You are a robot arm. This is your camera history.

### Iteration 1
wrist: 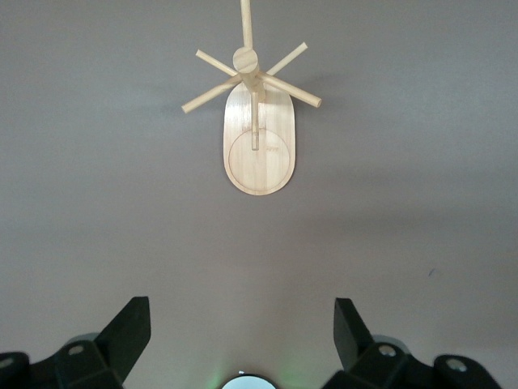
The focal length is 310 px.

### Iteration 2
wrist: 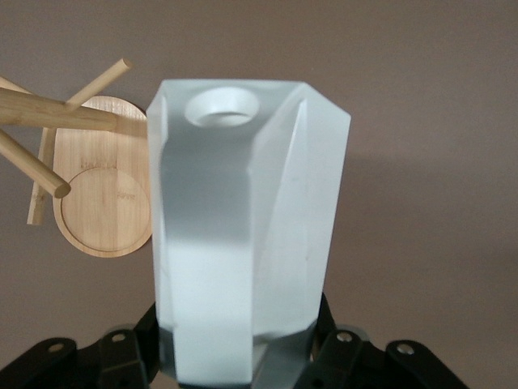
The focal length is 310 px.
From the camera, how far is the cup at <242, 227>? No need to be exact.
About 9 centimeters.
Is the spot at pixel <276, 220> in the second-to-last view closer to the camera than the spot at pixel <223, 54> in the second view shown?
No.
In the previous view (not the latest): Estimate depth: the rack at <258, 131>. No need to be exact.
About 48 centimeters.
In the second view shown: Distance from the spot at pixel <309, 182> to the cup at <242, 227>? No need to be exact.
About 4 centimeters.
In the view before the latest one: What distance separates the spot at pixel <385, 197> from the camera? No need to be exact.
About 62 centimeters.
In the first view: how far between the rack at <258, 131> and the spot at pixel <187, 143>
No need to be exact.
About 20 centimeters.
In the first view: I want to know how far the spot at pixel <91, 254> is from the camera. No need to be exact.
About 66 centimeters.
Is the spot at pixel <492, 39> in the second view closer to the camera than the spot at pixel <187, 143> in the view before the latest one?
Yes.
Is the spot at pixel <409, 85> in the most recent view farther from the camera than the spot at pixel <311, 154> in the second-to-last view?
No.
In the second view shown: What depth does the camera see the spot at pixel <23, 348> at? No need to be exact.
About 46 centimeters.
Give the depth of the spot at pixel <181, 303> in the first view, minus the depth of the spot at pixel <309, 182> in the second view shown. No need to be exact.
56 centimeters.
